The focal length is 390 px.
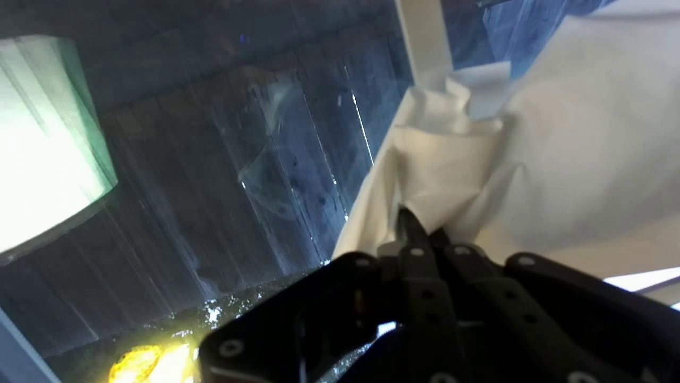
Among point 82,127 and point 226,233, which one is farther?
point 226,233

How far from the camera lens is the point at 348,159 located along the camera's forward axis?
164.9 centimetres

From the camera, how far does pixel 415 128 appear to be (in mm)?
151

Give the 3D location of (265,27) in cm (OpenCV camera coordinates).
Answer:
(-27.2, -58.8, 138.9)

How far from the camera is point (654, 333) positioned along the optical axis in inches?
3.62

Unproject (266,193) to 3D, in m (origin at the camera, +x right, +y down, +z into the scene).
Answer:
(-0.327, 0.003, 1.681)

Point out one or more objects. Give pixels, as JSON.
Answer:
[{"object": "tissue", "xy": [590, 144]}]

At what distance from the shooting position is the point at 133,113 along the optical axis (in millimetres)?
1502

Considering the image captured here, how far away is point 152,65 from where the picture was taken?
1431 mm

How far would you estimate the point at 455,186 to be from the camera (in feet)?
0.494

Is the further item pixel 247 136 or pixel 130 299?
pixel 130 299

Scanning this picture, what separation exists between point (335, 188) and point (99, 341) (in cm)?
143.1

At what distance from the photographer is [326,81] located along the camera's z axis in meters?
1.497

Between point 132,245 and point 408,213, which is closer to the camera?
point 408,213

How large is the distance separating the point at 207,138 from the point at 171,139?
143 mm

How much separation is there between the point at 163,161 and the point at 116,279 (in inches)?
25.34

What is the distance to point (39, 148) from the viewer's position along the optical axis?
366mm

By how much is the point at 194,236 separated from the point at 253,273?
320 millimetres
